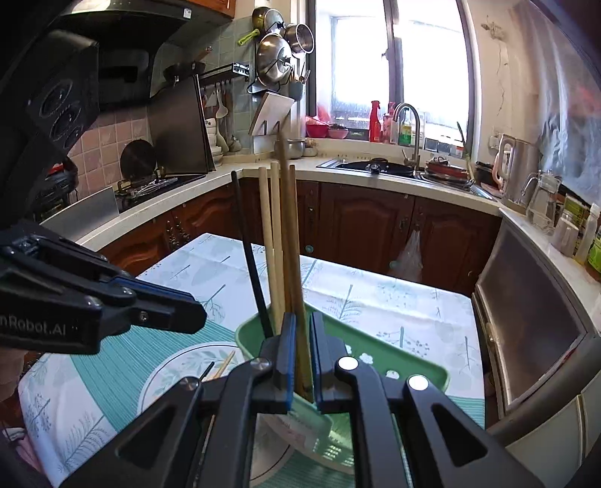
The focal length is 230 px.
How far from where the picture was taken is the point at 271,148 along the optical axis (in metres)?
1.09

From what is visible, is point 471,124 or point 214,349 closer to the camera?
point 214,349

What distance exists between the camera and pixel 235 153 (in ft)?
3.33

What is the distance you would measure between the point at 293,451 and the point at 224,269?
1.108ft

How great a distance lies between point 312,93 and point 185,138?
32.92 inches

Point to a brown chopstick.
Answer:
[297,263]

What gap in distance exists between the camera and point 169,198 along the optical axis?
572 millimetres

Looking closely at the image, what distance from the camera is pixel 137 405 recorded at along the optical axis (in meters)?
0.18

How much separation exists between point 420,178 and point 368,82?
0.79 m

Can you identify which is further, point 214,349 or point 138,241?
point 138,241

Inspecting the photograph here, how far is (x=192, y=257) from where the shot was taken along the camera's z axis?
18.16 inches

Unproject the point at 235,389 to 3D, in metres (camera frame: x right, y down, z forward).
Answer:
(-0.021, 0.043, 0.064)

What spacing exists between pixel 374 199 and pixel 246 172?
513mm

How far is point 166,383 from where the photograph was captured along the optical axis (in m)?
0.21

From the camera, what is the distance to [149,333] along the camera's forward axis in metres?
0.28

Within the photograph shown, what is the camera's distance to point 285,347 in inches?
3.55

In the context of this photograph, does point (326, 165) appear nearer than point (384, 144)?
Yes

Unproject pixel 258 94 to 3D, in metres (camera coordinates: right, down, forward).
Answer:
(-0.201, -0.769, 0.867)
